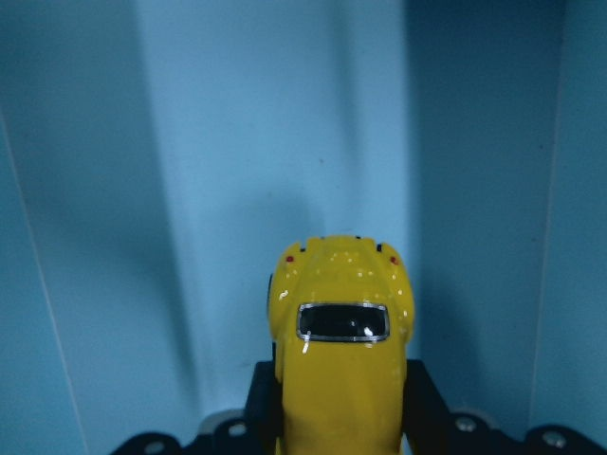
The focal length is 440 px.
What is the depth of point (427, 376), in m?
0.14
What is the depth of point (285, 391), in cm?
11.8
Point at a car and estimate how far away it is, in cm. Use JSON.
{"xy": [342, 310], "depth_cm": 11.6}
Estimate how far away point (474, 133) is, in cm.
17.7
